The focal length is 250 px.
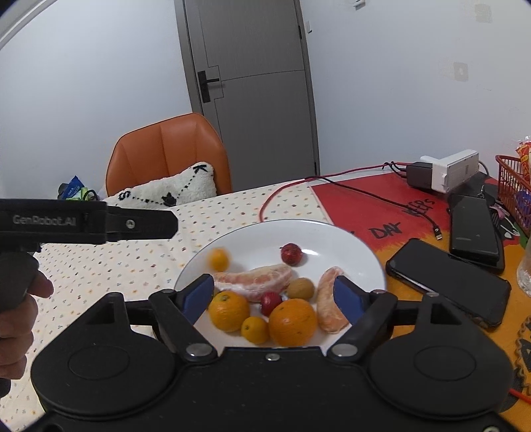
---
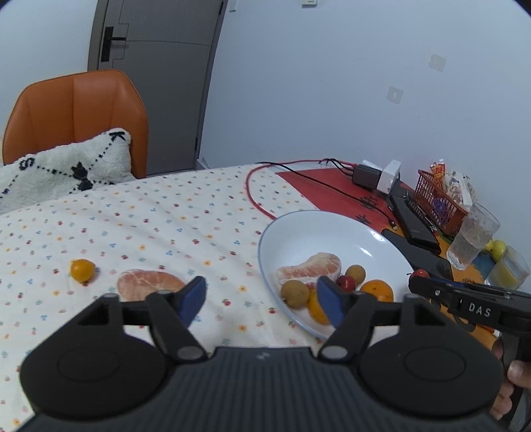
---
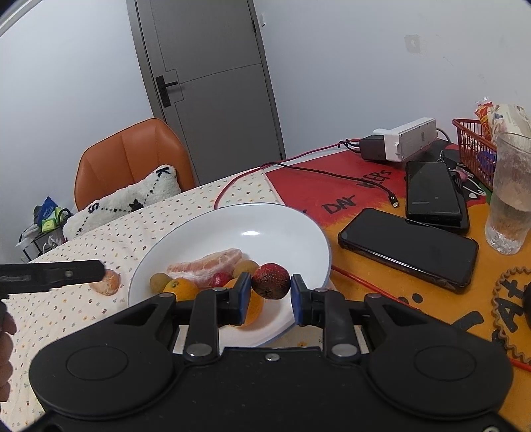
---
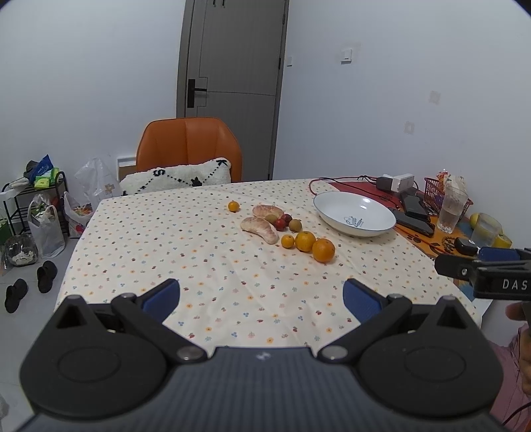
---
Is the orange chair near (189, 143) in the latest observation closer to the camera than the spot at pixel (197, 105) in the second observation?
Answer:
yes
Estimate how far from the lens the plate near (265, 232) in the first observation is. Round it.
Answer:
31 cm
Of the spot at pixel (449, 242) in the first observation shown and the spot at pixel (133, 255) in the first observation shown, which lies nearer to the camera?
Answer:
the spot at pixel (449, 242) in the first observation shown
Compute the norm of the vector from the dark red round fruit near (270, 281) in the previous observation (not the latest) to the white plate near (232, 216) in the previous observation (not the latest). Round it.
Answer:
19 cm
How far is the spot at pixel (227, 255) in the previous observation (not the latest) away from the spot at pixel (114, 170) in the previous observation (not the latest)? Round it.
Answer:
80 cm
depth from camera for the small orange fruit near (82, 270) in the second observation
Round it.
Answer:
20 cm
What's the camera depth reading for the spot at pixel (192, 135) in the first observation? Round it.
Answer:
84 cm
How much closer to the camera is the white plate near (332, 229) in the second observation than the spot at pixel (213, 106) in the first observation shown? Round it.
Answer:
127 cm
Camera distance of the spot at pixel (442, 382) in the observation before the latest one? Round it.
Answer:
4 cm
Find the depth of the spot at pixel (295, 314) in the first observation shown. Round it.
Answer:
19 cm
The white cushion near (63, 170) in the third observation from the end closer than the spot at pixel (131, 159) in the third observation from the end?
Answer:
yes
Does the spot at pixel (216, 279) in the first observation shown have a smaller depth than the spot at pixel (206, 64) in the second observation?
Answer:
yes
